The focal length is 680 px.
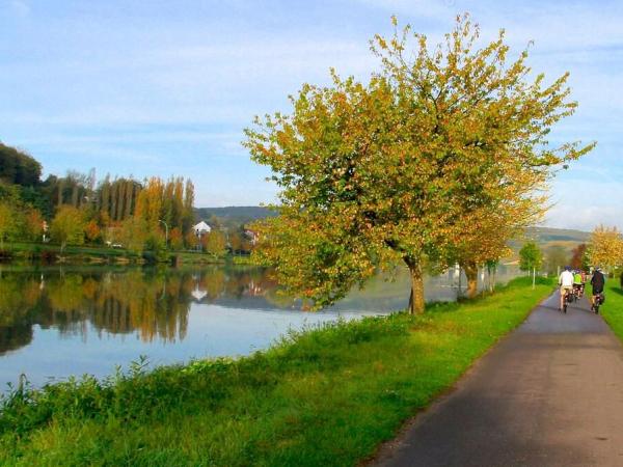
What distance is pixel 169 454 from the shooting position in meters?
6.27

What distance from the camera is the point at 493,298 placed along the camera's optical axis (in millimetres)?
35375

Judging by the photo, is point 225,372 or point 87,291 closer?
point 225,372

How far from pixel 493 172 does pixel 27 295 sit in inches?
1044

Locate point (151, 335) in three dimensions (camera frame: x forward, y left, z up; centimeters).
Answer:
(2295, 538, -343)

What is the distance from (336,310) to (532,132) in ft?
46.3

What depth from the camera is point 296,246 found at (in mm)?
19734

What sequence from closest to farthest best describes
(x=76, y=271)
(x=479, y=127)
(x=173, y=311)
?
1. (x=479, y=127)
2. (x=173, y=311)
3. (x=76, y=271)

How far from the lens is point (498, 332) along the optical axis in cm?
1841

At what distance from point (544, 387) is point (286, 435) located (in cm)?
518

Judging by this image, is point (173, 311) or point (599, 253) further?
point (599, 253)

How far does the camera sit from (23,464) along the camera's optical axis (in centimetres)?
623

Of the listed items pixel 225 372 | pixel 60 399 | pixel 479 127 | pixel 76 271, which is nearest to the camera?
pixel 60 399

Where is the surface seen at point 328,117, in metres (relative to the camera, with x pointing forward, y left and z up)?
(19.19, -0.48, 3.24)

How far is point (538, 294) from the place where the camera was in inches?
1631

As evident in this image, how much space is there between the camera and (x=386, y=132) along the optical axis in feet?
61.7

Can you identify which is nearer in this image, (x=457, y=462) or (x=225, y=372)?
(x=457, y=462)

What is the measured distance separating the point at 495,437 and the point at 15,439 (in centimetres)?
532

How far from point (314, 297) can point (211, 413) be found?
11885mm

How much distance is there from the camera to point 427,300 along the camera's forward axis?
39.2 meters

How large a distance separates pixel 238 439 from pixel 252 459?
0.55 metres

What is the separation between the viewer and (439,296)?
4662cm

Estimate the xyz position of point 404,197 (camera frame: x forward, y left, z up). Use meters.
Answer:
(18.33, -2.49, 0.96)
